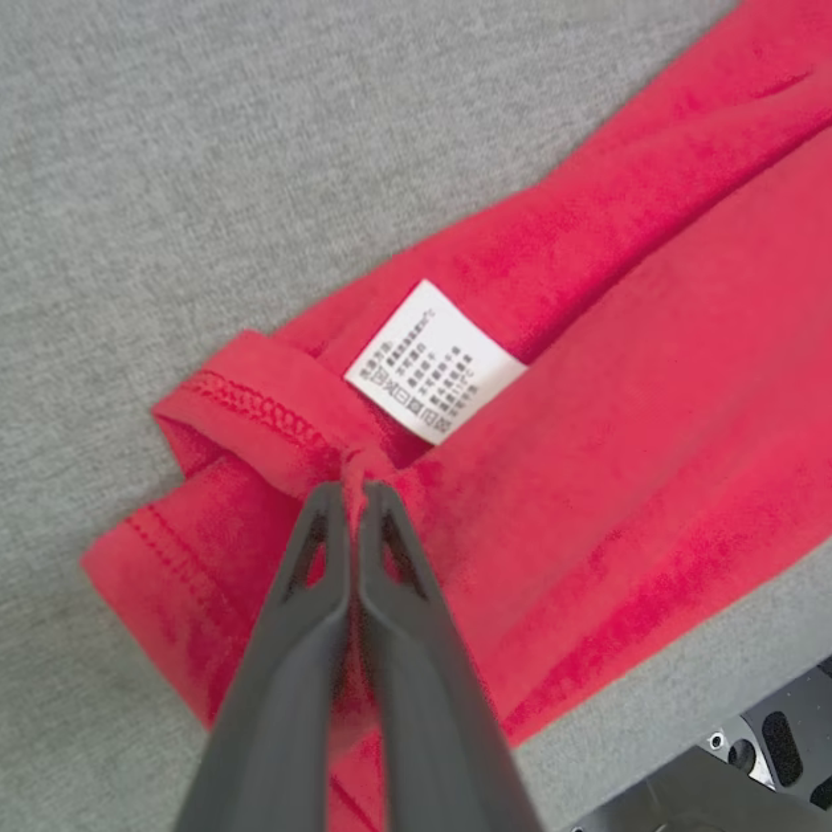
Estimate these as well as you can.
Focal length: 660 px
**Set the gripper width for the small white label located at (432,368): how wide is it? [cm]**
~2.8 centimetres

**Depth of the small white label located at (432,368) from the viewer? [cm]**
~14.4 centimetres

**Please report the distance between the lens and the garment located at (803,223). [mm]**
~155 millimetres

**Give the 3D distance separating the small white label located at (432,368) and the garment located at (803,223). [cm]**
~9.8 centimetres

